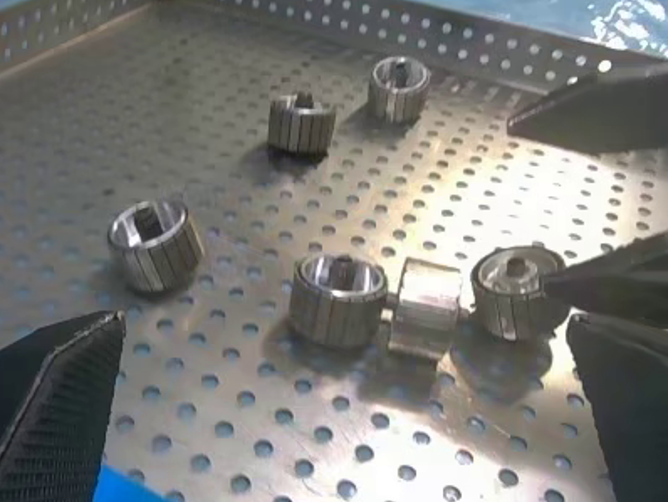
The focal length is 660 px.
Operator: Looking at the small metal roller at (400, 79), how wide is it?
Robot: 0.032 m
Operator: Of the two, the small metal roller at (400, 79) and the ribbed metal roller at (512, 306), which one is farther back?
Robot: the small metal roller
